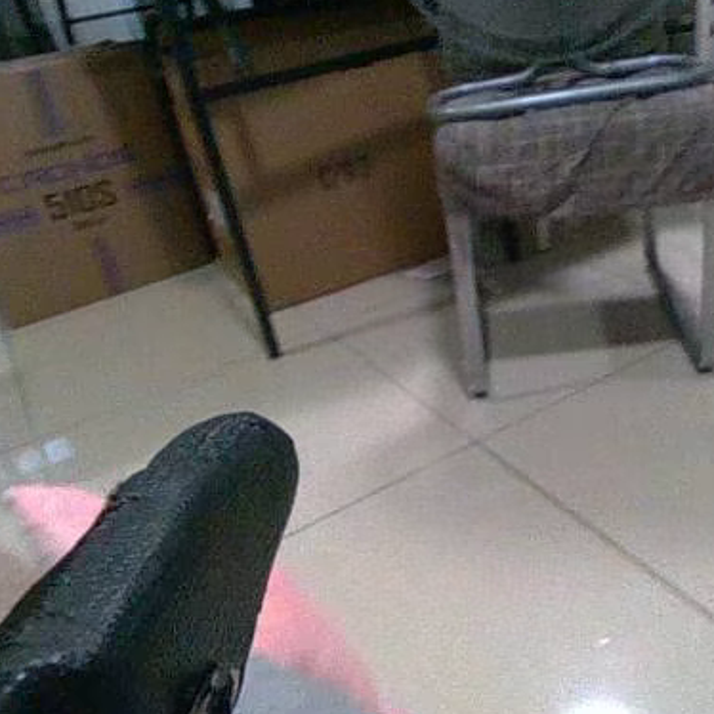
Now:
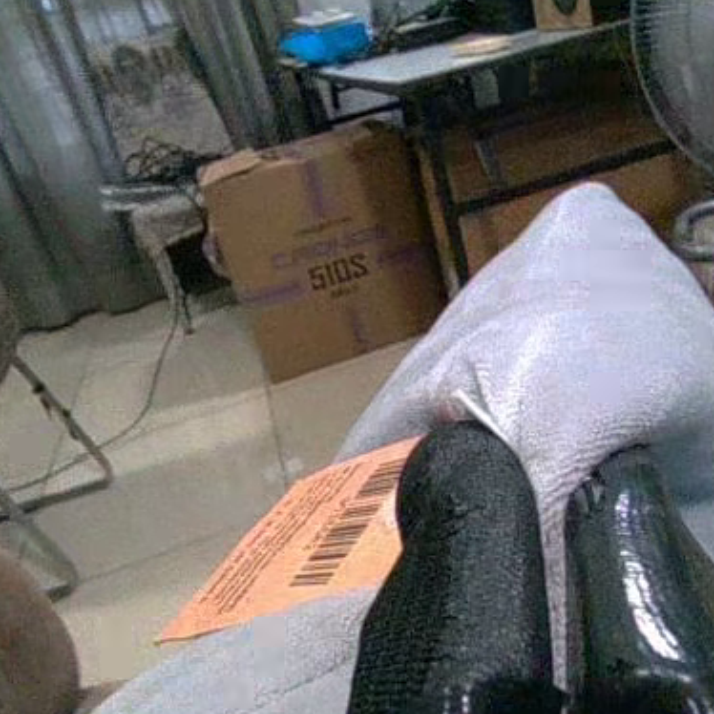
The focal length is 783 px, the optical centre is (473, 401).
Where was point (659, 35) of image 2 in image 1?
out of view
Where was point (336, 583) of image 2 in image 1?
out of view
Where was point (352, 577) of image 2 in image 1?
out of view
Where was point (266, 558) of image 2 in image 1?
out of view
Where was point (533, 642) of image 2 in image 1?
on the gripper
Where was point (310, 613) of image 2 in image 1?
out of view
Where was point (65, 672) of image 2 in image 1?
out of view
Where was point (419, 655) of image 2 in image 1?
on the gripper
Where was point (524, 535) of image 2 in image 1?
on the gripper
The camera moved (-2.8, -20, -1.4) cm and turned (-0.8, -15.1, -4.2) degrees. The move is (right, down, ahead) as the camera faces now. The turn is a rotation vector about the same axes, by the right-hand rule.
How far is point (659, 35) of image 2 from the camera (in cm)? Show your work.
In image 1: out of view, so can't triangulate
Estimated depth ~ 101.1 cm
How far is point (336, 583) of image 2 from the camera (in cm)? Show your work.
In image 1: out of view, so can't triangulate
Estimated depth ~ 11.6 cm
